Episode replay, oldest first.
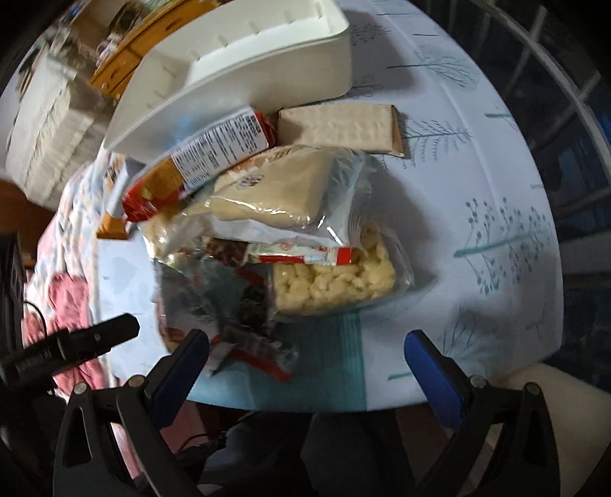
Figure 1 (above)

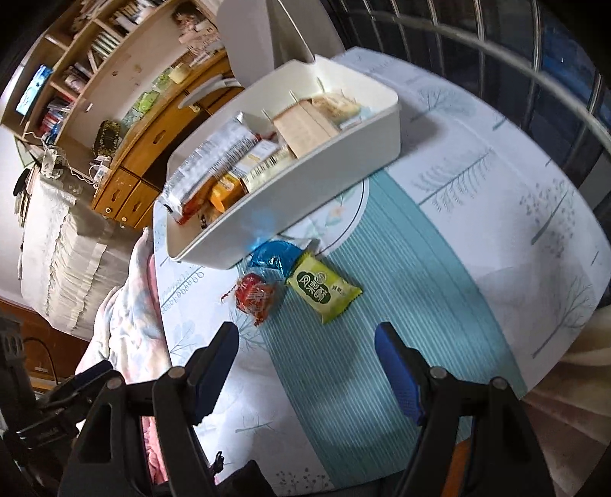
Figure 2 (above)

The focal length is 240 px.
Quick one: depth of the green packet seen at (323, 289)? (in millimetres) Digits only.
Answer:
234
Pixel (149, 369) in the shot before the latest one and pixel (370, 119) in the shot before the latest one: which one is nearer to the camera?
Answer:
pixel (370, 119) in the shot before the latest one
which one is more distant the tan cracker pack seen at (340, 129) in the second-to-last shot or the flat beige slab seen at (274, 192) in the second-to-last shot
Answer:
tan cracker pack
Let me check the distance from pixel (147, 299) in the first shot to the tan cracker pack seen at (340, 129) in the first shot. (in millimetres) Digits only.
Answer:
297
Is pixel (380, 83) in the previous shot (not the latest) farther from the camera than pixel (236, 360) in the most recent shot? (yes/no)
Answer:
No.
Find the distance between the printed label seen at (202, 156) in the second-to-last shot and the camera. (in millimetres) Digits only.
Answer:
173
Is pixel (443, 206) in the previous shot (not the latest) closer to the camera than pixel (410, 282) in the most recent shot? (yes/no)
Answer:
Yes.
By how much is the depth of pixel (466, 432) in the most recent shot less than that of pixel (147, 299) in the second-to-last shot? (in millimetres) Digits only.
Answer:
106
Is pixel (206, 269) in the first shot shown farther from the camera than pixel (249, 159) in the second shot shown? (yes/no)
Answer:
No.
